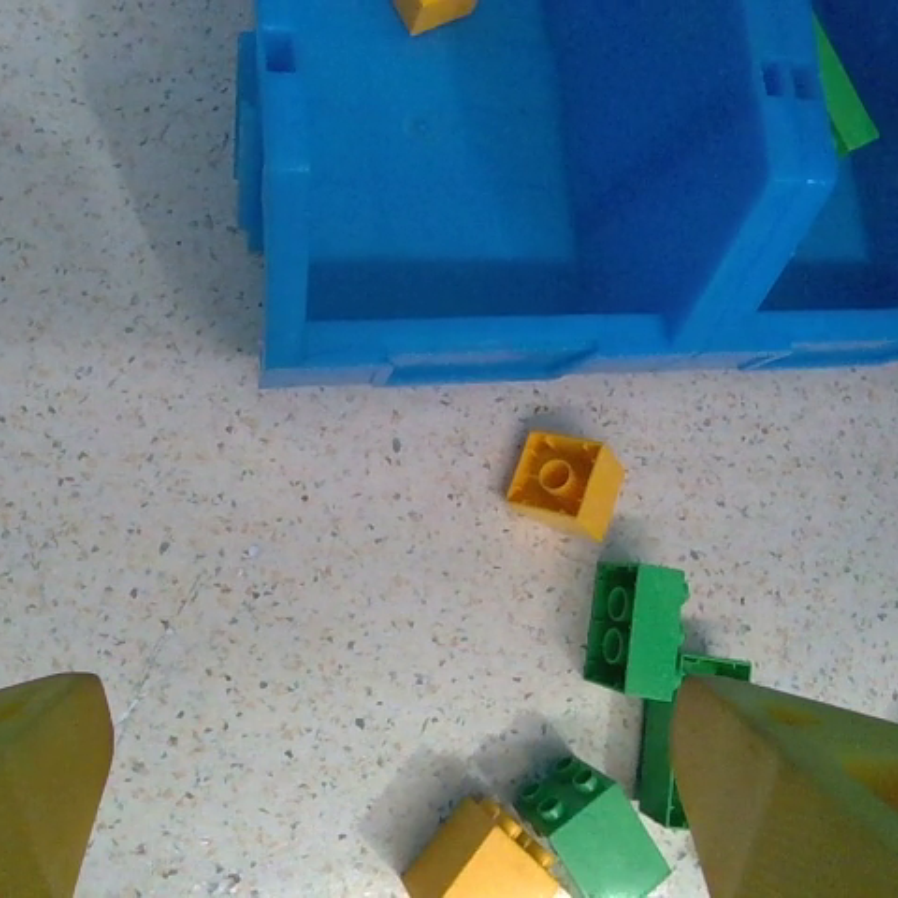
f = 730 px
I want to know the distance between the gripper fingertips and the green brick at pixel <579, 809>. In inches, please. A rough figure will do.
8
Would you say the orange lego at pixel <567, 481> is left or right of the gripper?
right
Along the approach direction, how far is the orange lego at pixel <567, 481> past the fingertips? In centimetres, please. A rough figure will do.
18
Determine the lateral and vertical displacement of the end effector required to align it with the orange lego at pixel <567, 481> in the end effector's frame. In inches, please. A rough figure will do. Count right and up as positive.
[3, -3]
